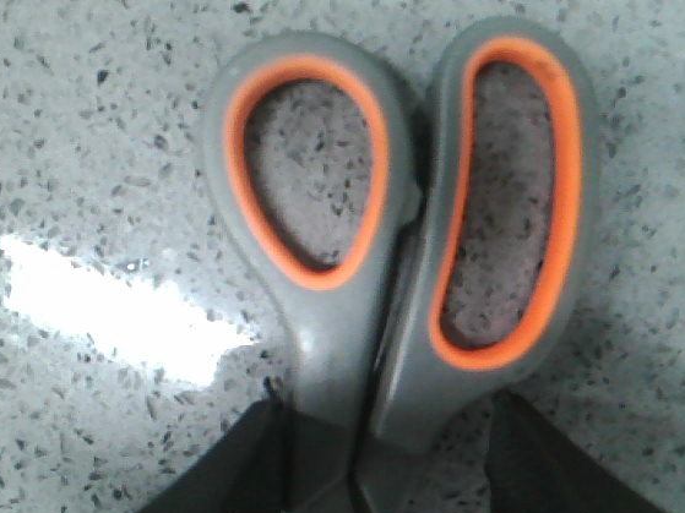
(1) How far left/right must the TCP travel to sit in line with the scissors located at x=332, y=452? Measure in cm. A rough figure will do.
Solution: 1 cm to the left.
